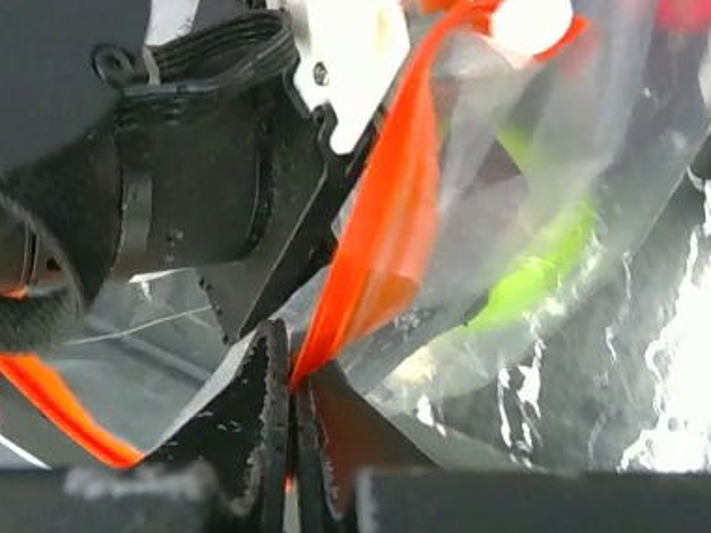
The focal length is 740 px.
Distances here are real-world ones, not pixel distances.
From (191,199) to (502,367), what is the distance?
0.218 meters

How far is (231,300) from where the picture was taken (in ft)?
0.676

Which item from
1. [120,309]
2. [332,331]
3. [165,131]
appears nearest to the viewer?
[332,331]

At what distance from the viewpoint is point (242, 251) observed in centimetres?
19.0

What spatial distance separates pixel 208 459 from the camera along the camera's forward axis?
81 millimetres

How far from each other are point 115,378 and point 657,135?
362 mm

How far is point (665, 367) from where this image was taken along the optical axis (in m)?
0.314

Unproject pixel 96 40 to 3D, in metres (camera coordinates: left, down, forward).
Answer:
(0.033, -0.029, 0.090)

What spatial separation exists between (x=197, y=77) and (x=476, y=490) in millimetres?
151

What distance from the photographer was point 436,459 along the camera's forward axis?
83 millimetres

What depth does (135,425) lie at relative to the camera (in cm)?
48.2

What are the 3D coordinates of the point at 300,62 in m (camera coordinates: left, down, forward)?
(0.013, -0.047, 0.168)

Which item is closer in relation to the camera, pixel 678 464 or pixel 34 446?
pixel 678 464

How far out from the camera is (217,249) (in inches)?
7.19

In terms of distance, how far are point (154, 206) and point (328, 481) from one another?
102 millimetres

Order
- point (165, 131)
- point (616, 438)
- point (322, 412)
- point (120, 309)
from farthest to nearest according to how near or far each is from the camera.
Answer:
1. point (120, 309)
2. point (616, 438)
3. point (165, 131)
4. point (322, 412)

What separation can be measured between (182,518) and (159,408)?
452 millimetres

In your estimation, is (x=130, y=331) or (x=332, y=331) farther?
(x=130, y=331)

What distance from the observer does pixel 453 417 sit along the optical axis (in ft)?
1.207

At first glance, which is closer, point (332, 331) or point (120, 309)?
point (332, 331)

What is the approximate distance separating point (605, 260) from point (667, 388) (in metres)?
0.058

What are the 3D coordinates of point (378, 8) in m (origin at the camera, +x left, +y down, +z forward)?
(-0.005, -0.051, 0.145)

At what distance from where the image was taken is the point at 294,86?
0.552 feet
